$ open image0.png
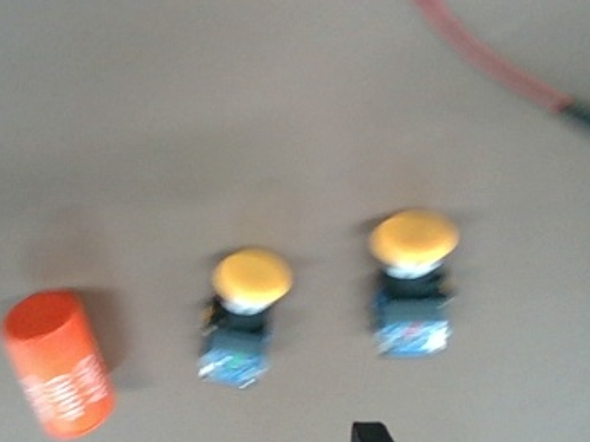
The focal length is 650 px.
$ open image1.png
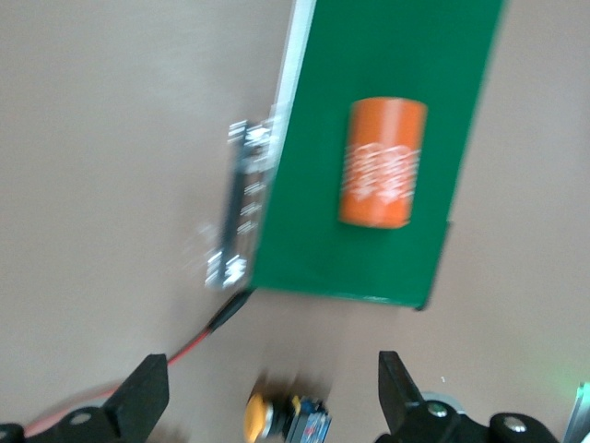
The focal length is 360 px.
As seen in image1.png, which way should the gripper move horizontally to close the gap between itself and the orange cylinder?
right
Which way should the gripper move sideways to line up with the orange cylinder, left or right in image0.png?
left
